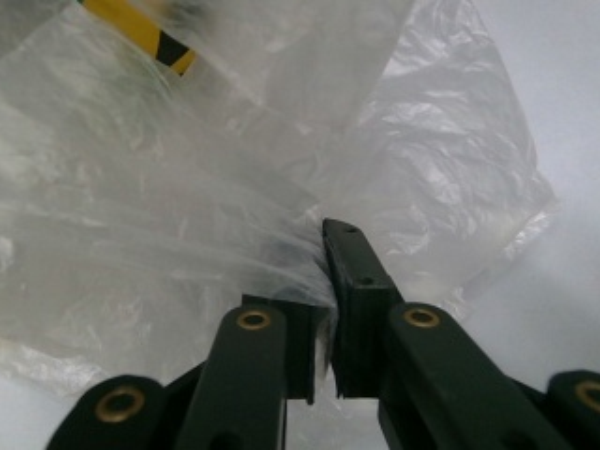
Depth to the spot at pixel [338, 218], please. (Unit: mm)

Looks like 130 mm.

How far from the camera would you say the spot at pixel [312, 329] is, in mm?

Maybe 81 mm.

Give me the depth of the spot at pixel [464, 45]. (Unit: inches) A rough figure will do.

6 in, roughly.

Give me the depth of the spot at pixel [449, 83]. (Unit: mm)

Maybe 153 mm.

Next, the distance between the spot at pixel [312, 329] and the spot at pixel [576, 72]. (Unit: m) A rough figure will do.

approx 0.15 m

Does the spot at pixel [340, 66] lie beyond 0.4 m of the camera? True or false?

False.

